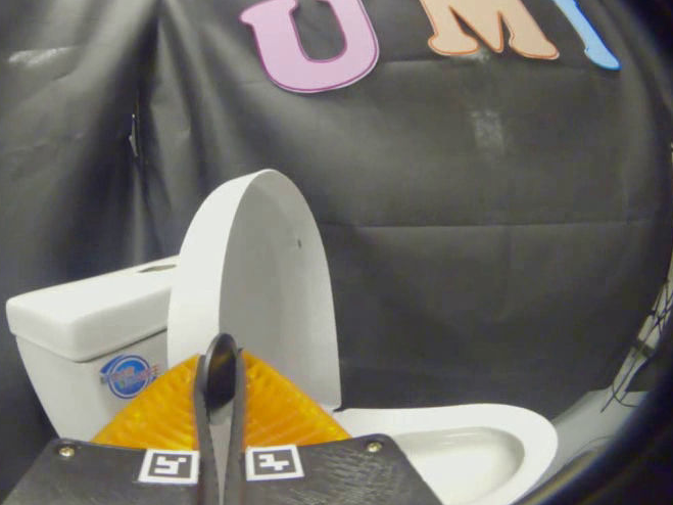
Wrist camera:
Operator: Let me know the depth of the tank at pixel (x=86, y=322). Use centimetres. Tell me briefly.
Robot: The tank at pixel (x=86, y=322) sits about 16.2 centimeters away.
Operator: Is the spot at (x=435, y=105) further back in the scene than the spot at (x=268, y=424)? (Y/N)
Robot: Y
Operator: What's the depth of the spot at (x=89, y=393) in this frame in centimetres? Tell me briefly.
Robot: The depth is 16.2 centimeters.
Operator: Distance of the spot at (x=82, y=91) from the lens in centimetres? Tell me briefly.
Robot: Approximately 43.4 centimeters.
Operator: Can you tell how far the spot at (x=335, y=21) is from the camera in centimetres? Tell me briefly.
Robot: 62.4 centimeters or so.
